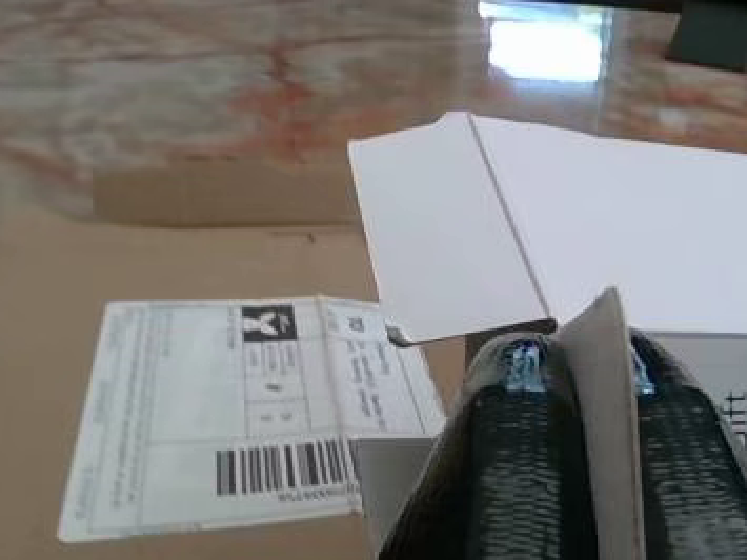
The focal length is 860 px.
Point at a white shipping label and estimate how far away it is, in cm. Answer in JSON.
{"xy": [224, 413], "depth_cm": 22.5}
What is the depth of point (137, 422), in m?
0.22
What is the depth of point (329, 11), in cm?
77.3
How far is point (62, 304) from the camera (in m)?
0.27
